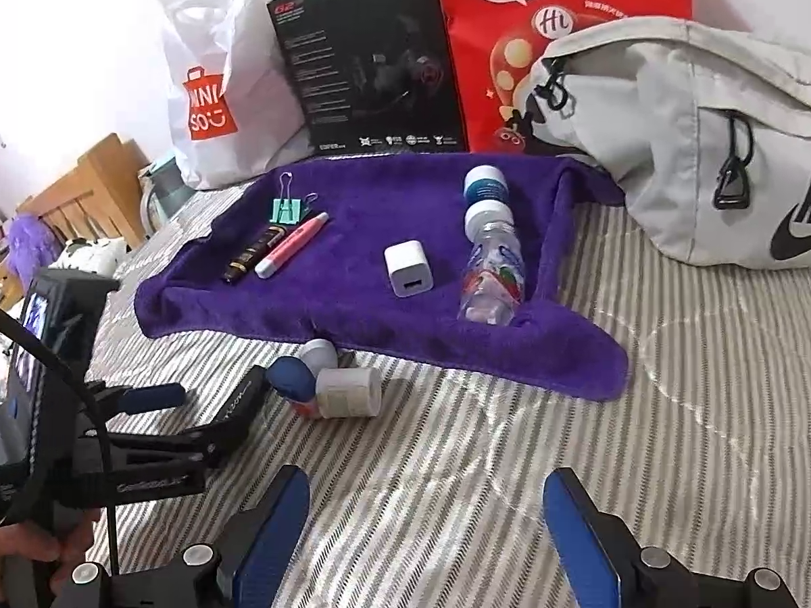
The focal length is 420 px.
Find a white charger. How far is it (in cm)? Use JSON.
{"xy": [409, 269], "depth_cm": 27.3}
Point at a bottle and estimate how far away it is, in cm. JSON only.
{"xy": [491, 300], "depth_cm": 23.1}
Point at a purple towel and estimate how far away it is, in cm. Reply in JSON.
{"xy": [409, 327], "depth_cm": 23.0}
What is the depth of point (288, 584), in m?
0.19
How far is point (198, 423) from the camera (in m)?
0.27
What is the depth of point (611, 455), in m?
0.20
